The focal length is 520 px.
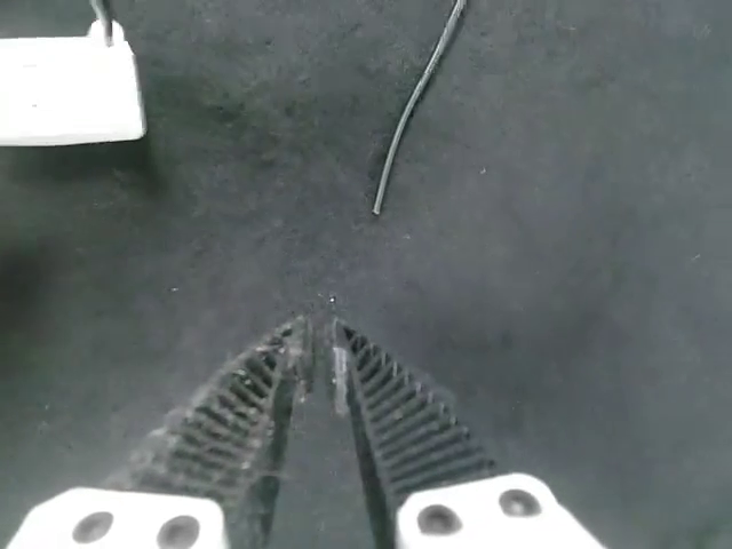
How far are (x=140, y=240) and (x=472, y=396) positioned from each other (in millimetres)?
149

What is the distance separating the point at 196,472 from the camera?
0.274ft

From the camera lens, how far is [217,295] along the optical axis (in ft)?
0.652

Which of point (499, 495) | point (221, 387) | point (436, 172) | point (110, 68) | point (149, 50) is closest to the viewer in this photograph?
point (499, 495)

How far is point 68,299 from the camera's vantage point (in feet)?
0.618

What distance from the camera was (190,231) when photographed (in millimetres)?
195

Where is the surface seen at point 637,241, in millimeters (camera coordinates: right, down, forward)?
(126, -11, 237)

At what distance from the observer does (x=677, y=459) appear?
0.818ft

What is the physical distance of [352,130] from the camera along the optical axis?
0.674ft

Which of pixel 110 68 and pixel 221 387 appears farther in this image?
pixel 110 68

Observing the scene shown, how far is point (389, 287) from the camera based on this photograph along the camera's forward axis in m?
0.213

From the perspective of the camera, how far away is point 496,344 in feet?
0.738

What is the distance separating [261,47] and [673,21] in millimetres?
184

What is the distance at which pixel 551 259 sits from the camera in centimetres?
22.8

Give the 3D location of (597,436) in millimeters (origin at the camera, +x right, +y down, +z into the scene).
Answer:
(109, 78, 239)

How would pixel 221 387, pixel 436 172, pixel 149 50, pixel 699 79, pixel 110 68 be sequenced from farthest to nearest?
1. pixel 699 79
2. pixel 436 172
3. pixel 149 50
4. pixel 110 68
5. pixel 221 387

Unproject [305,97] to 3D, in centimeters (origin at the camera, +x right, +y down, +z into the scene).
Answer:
(-2.1, -6.5, 20.1)

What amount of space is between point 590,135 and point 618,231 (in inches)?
1.76

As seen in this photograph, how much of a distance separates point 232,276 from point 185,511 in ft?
0.434

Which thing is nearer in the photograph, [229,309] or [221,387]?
[221,387]

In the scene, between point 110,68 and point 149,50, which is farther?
point 149,50

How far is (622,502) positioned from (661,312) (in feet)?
0.298

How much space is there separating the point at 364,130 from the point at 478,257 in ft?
0.234
